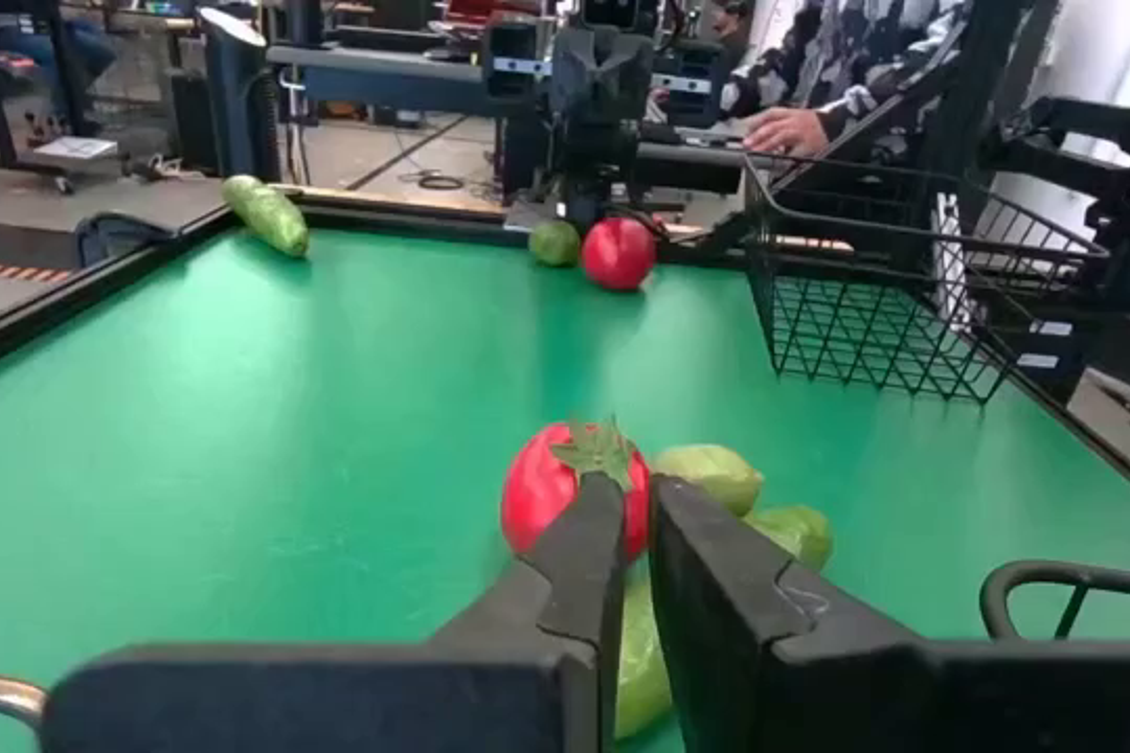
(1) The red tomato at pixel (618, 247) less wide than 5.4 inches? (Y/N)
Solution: Y
